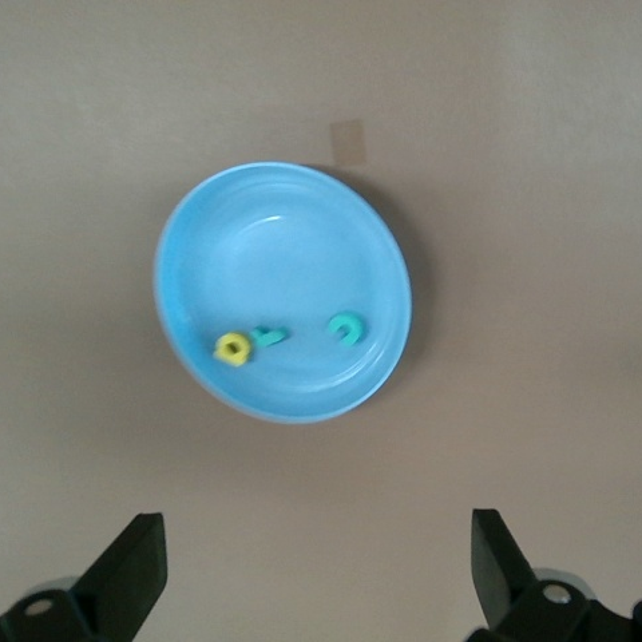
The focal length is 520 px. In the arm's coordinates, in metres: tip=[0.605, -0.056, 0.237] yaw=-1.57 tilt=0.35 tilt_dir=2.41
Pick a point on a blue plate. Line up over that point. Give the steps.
Blue plate: at (284, 254)
Going straight down, the gripper lands at: (412, 313)
Gap right in the image ≈ -0.099 m
Gap up in the image ≈ 0.034 m
Image right, in the arm's axes = (cos(yaw), sin(yaw)) = (cos(-1.57), sin(-1.57)) = (0.001, -1.000)
Image up, in the arm's axes = (-sin(yaw), cos(yaw)) = (1.000, 0.001)
Move = gap right · image right + gap up · image up = -0.099 · (0.001, -1.000) + 0.034 · (1.000, 0.001) = (0.034, 0.099) m
New position = tip + move = (0.605, -0.056) + (0.034, 0.099) = (0.639, 0.043) m
Distance to move = √(0.034² + 0.099²) = 0.105 m
Lined up before moving (within 0.02 m)? 0.105 ≥ 0.02, so no
